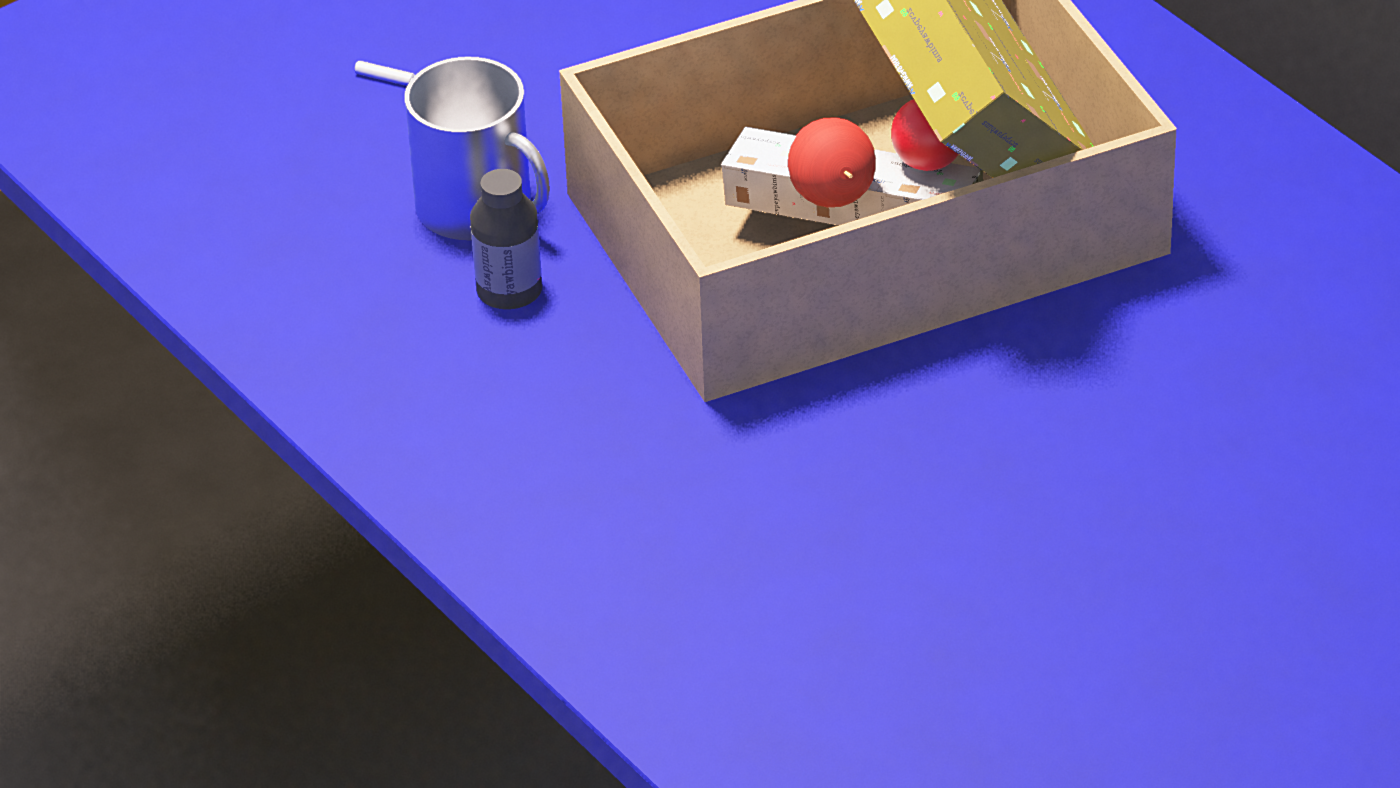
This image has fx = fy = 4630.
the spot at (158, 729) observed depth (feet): 13.7
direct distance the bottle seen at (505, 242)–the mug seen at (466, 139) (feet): 0.3
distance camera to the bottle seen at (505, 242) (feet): 11.1
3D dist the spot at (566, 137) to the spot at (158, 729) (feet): 3.1
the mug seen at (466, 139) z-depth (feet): 11.2
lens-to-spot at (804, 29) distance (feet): 11.5
